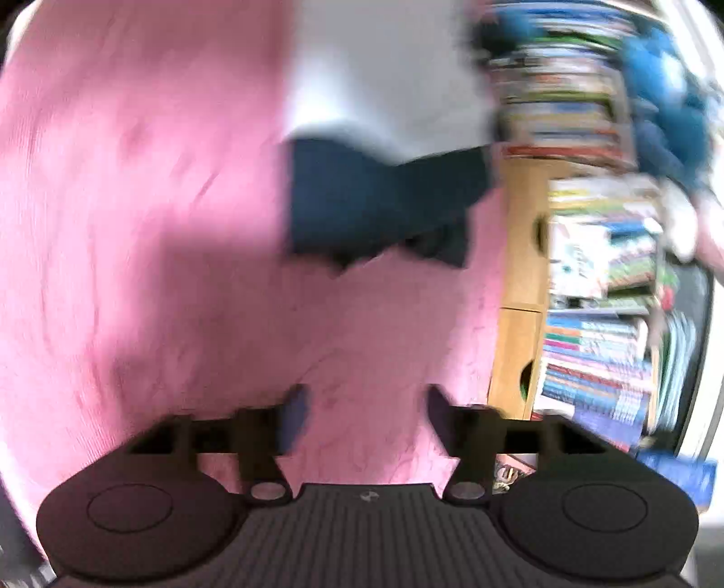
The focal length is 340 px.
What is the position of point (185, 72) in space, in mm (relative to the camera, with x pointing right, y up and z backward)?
(-66, 87, -86)

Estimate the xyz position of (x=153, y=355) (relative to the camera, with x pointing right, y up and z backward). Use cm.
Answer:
(-7.1, -1.3, -9.6)

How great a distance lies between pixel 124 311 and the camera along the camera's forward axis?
0.085 metres

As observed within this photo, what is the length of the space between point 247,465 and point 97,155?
0.316ft

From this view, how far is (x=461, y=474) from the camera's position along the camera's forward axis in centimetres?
6.2

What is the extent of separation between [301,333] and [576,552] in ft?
0.459

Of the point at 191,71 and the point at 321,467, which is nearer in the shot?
the point at 191,71

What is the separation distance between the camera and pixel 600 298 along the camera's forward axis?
43.8cm

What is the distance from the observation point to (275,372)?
0.145 m

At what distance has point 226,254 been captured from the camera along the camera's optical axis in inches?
4.61

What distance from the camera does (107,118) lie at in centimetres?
6.7

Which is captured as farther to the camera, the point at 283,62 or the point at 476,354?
the point at 476,354

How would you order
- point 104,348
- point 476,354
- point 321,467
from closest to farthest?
point 104,348 < point 321,467 < point 476,354

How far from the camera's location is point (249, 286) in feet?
0.422

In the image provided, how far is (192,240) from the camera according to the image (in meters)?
0.104

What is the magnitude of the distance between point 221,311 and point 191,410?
0.039 meters

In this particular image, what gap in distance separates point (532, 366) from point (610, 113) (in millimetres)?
461

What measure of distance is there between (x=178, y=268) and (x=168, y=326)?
0.020m

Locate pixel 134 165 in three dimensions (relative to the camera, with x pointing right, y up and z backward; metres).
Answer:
(-0.073, 0.046, -0.080)

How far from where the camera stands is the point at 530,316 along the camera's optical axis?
1.595 feet

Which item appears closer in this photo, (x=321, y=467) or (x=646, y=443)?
(x=321, y=467)

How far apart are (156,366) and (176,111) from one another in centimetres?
8.7

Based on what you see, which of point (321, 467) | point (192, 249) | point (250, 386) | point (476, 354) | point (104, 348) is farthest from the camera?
point (476, 354)
